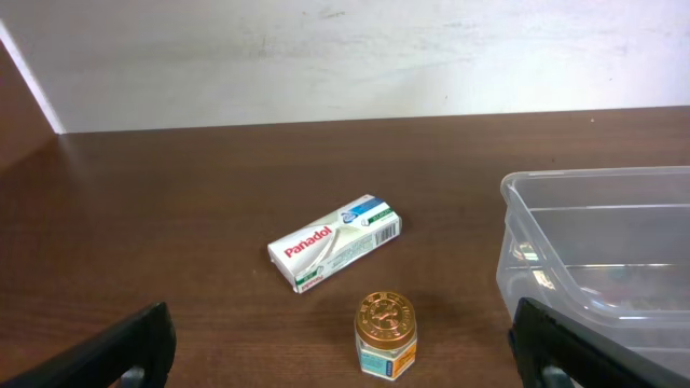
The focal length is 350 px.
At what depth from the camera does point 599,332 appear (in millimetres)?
172

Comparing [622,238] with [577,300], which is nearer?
[577,300]

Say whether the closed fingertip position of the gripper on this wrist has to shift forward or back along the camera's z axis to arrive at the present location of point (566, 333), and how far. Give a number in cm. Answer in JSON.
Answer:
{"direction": "back", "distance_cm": 2.2}

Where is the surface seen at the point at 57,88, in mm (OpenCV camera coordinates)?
(-505, -185, 604)

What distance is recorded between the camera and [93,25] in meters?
0.544

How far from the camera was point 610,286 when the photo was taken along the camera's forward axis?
0.295m

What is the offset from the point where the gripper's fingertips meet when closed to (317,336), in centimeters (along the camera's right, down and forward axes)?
(-2.2, 7.7, 17.8)

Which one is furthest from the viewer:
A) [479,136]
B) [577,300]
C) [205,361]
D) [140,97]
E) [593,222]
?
[140,97]

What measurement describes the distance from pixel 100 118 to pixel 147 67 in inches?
5.75

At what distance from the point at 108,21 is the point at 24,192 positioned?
0.285 m

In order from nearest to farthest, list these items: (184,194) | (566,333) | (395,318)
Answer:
1. (566,333)
2. (395,318)
3. (184,194)

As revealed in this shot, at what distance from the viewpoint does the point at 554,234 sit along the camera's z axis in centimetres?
29.2

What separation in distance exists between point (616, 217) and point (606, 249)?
0.036 m

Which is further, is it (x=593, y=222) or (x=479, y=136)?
(x=479, y=136)

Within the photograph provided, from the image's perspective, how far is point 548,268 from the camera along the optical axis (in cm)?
19.7

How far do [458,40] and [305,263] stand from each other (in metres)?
0.441

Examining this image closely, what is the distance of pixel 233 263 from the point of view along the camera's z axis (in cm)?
34.5

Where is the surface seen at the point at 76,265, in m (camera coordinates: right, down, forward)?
(-0.277, 0.072, 0.354)

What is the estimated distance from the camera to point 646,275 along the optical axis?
0.301 meters

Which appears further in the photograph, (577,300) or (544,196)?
(544,196)

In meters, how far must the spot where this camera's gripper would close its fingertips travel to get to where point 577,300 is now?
0.142

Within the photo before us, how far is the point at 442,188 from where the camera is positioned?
1.418 feet

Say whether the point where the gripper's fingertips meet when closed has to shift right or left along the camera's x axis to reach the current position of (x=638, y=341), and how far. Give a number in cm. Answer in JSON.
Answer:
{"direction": "right", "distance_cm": 14.5}

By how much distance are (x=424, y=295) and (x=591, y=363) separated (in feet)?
0.793

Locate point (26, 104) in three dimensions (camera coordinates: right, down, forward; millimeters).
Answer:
(-550, -156, 595)

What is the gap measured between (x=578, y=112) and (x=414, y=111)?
0.280 m

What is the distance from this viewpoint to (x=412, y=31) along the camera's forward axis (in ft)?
1.777
